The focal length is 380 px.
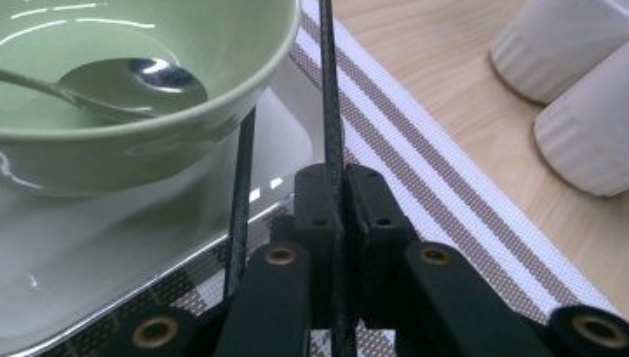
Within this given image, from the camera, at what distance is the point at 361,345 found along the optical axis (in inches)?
5.08

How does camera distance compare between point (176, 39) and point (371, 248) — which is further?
point (176, 39)

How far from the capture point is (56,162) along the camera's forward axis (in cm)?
7.4

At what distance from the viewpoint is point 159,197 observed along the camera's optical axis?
0.444 ft

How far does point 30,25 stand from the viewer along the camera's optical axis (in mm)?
134

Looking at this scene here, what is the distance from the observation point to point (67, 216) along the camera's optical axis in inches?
4.79

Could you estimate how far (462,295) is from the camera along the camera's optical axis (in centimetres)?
6.1

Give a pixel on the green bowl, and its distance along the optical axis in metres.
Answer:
[103, 42], 0.147 metres

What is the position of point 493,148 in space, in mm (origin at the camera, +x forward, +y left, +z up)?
(215, -100, 17)

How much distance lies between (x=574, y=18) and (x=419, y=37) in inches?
3.28

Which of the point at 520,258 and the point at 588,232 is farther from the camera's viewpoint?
the point at 588,232

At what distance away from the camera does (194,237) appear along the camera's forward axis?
13.3 cm

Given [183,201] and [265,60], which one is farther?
[183,201]

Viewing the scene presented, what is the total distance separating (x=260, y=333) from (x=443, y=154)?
0.167m

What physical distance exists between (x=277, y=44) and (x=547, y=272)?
0.165m

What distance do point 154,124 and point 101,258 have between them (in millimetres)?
70

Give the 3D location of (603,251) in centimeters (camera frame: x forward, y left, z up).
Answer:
(20.2, -15.1, -3.8)

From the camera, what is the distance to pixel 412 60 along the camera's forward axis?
0.764 feet
